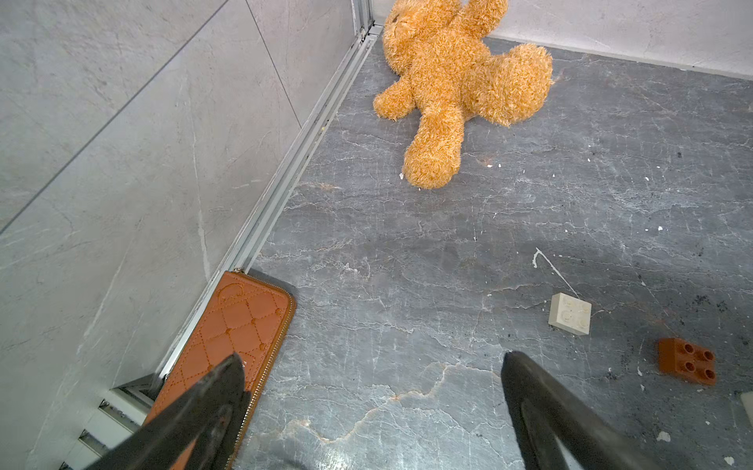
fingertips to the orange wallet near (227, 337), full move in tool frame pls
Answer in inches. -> The gripper should go 6.5 in to the left, 5.9 in down and 5.8 in forward.
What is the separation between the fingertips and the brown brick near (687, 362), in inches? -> Distance is 13.7 in.
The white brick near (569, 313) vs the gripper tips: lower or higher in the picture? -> In the picture, the white brick near (569, 313) appears higher than the gripper tips.
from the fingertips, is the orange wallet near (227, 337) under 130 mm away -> No.
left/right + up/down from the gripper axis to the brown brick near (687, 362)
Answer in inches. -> To line the gripper up with the brown brick near (687, 362) in its own frame, it should move 11.8 in to the right and 5.4 in down.
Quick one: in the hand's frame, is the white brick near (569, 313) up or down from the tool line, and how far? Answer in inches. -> In the gripper frame, the vertical correction needed to align with the white brick near (569, 313) is 4.7 in down.
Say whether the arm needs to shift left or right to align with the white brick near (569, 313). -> Pretty sure it's right.
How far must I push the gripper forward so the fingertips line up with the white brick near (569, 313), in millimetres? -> Roughly 149 mm.
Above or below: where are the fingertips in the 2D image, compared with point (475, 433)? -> The fingertips appear above point (475, 433) in the 2D image.
